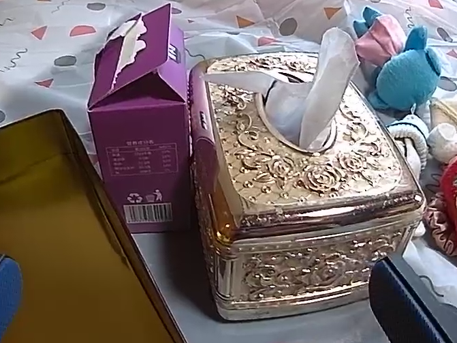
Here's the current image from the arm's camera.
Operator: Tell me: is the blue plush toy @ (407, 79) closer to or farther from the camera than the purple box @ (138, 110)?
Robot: Farther
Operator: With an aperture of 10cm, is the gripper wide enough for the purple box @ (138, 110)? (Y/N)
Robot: Y
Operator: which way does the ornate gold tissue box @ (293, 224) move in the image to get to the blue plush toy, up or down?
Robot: Up
